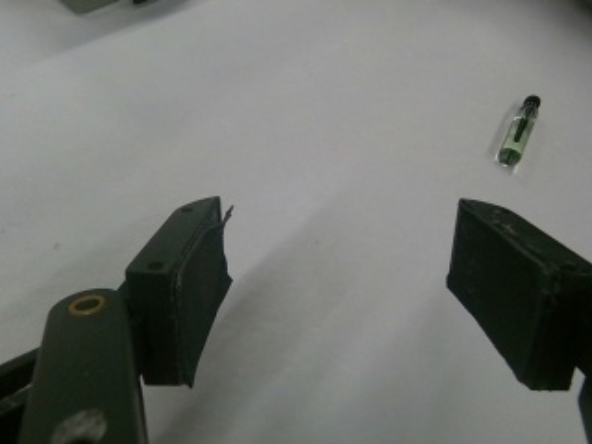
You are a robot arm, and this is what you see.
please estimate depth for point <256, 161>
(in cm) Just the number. 16.1
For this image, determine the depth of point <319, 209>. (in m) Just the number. 0.156
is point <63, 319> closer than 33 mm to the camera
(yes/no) No
